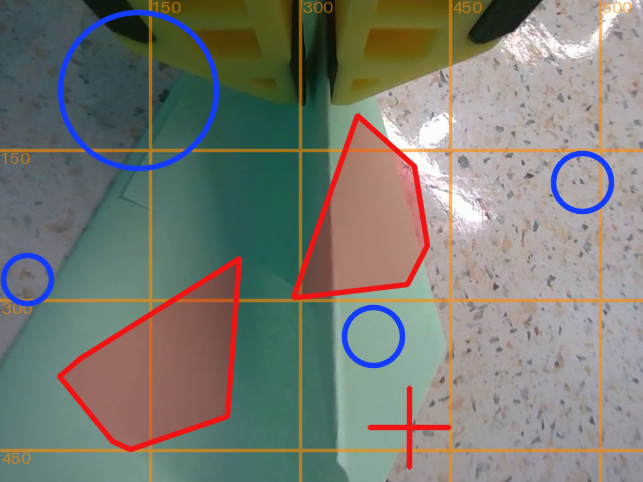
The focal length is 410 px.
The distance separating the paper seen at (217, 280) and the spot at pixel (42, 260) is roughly 0.037 m.
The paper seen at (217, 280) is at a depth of 0.097 m.
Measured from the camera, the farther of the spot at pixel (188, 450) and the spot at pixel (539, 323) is the spot at pixel (539, 323).
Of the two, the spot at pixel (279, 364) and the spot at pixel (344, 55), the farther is the spot at pixel (279, 364).
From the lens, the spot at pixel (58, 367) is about 0.087 m away.
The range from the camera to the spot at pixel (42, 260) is 0.087 m.
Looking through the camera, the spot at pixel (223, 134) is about 0.097 m away.
